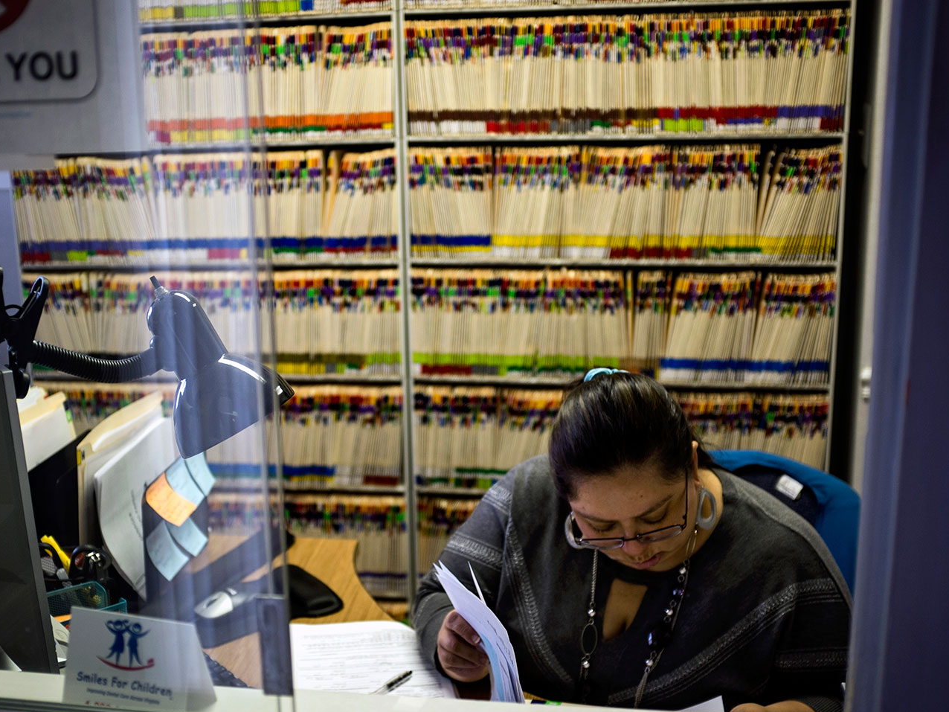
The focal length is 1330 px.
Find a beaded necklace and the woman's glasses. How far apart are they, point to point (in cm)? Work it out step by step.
Beaded necklace: at (651, 637), depth ≈ 168.7 cm
Woman's glasses: at (635, 537), depth ≈ 162.6 cm
Difference across the image ≈ 13.6 cm
Depth difference = 168.7 - 162.6 = 6.1 cm
Total distance = √(difference across the image² + depth difference²) = √(13.6² + 6.1²) = 14.9 cm
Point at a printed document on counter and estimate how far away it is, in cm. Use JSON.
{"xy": [363, 658], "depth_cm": 172.3}
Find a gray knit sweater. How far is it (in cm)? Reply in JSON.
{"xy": [721, 617], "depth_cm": 166.3}
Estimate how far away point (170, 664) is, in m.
1.081
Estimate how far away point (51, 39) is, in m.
0.997
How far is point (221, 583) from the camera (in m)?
1.085
